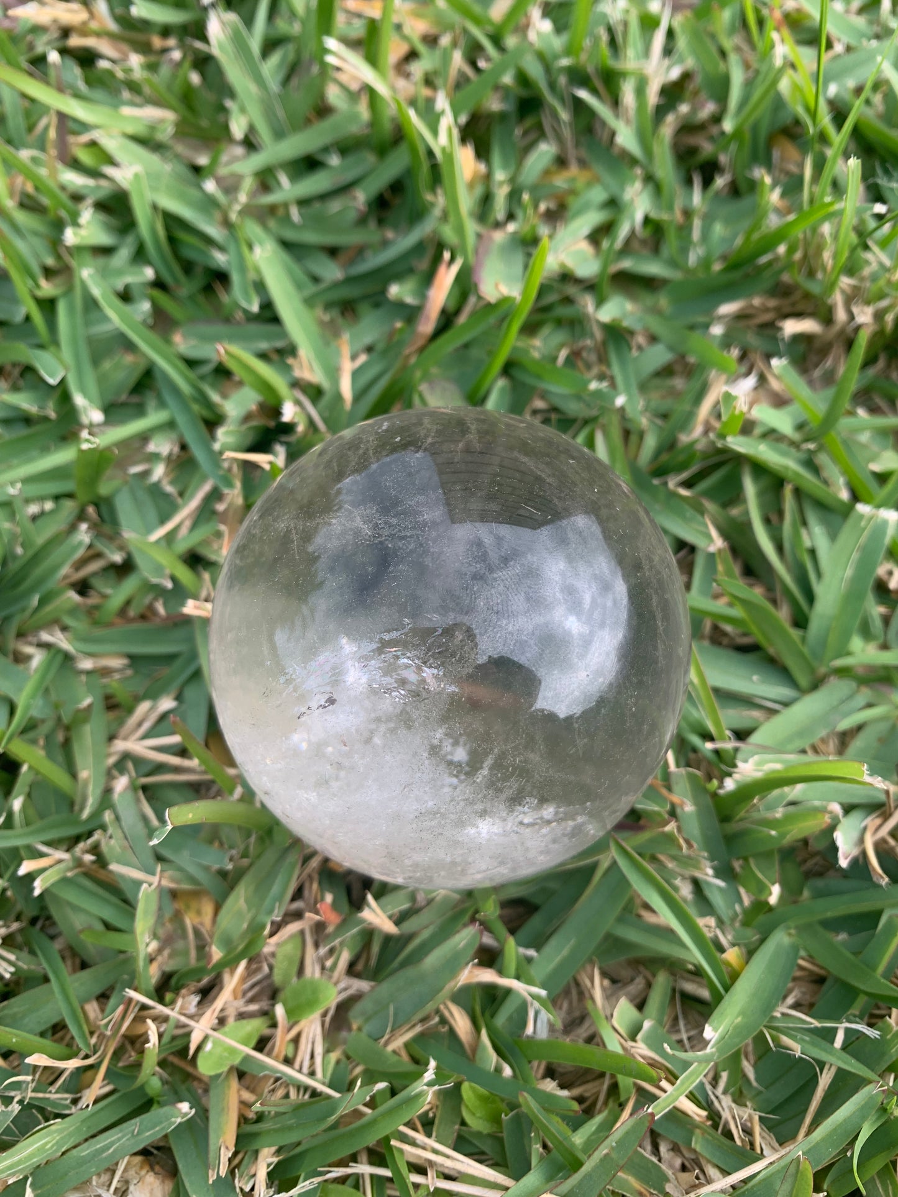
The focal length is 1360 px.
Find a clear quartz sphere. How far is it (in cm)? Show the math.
Pixel: (448, 649)
Edges: (272, 810), (624, 484)
Size in the image = √((624 − 272)² + (810 − 484)²) = 480 px
True size ≈ 6.5 cm
Depth = focal length × true size / size in the image = 1360 × 6.5 / 480 = 18.4 cm
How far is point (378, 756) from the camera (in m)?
0.178
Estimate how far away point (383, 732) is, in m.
0.177
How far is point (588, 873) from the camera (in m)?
0.228
